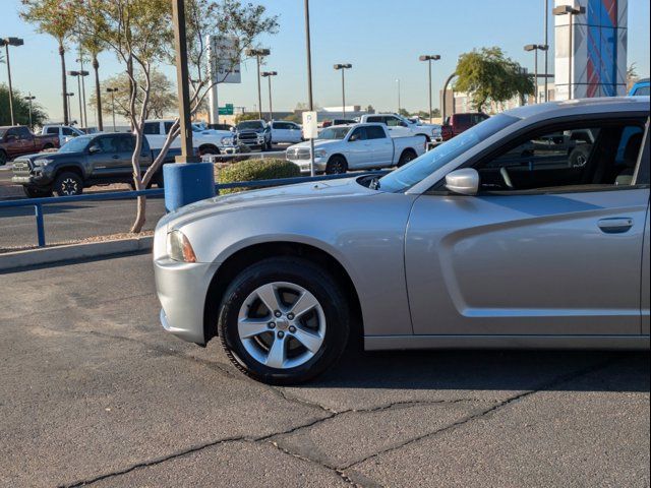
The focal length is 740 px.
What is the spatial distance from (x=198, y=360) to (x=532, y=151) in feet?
8.98

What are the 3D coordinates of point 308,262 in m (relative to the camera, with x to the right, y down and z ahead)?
(-0.11, 0.12, 4.63)

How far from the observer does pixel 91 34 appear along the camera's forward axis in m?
12.0

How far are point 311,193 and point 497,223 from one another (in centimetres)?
126

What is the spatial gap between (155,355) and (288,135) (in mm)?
43661

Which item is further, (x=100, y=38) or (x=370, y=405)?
(x=100, y=38)

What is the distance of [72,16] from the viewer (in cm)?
1165

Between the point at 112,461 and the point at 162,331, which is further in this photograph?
the point at 162,331

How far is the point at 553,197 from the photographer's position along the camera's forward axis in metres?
4.45

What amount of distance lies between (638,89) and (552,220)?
6.78m

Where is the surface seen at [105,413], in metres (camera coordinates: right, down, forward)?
(-1.30, 1.00, 4.35)

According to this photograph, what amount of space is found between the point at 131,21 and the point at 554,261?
380 inches

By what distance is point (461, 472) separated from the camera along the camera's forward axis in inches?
138

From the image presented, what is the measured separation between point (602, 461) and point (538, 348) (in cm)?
100

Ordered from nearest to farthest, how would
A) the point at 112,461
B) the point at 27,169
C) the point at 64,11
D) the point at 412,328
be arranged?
the point at 112,461, the point at 412,328, the point at 64,11, the point at 27,169

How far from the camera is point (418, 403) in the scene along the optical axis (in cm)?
438

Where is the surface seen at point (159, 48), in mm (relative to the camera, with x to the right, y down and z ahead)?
(-2879, -3390, 12781)

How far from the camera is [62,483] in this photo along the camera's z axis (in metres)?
3.53

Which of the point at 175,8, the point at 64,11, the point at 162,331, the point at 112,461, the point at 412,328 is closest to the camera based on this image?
the point at 112,461

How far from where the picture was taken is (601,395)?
4.39 m

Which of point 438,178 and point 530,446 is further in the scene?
point 438,178

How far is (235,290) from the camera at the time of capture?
458 centimetres

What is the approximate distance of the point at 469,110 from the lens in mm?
55312
